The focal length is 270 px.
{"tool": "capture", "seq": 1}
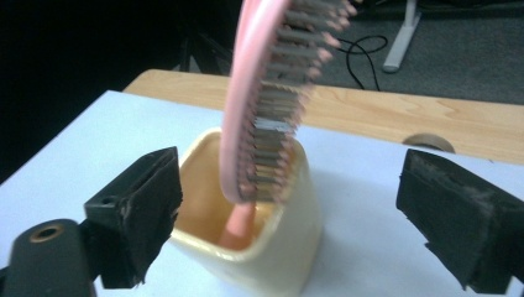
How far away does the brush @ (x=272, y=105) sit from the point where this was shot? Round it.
0.11 meters

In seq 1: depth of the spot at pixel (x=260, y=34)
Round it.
0.09 meters

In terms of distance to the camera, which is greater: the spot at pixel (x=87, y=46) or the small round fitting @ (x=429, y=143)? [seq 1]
the spot at pixel (x=87, y=46)

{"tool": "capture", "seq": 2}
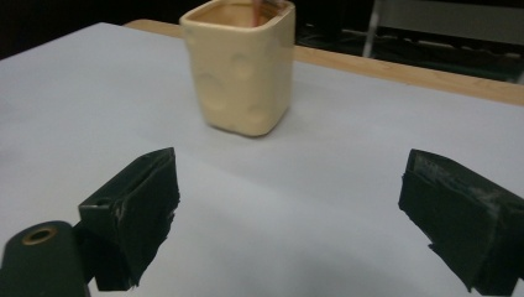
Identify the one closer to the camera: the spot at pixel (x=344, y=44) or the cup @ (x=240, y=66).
the cup @ (x=240, y=66)

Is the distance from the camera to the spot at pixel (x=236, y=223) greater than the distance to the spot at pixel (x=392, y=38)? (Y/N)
N

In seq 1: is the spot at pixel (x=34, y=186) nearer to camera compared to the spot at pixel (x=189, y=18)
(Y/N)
Y

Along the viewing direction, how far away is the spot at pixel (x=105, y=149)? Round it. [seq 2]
0.27 meters

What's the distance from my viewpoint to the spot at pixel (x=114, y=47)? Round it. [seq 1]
1.15 meters

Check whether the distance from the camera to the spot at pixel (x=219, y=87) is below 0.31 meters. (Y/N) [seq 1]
N

